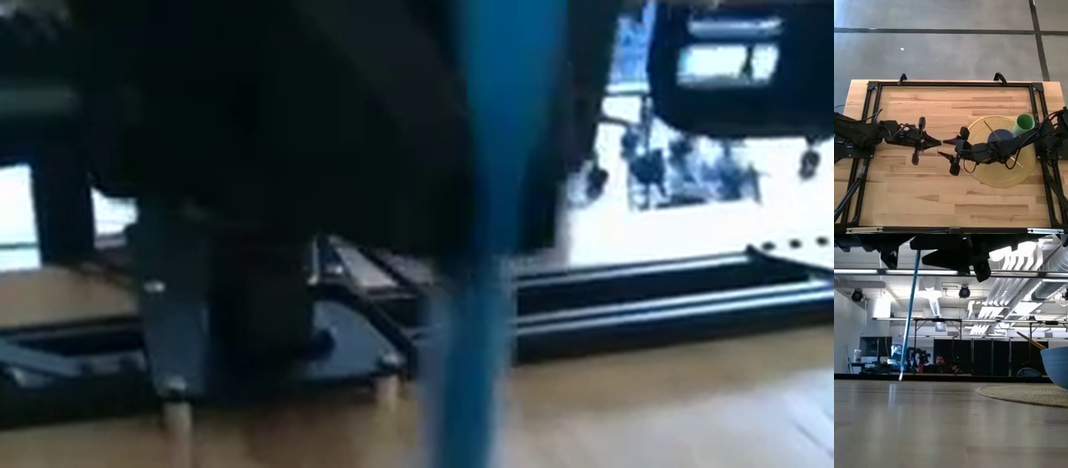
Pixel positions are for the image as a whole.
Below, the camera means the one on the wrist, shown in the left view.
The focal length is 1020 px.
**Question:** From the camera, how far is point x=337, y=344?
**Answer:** 515 mm

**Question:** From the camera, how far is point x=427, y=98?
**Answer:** 101 mm

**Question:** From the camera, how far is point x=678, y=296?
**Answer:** 629 mm

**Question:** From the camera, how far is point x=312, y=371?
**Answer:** 493 mm

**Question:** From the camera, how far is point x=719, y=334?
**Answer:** 590 mm

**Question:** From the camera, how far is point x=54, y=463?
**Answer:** 444 mm

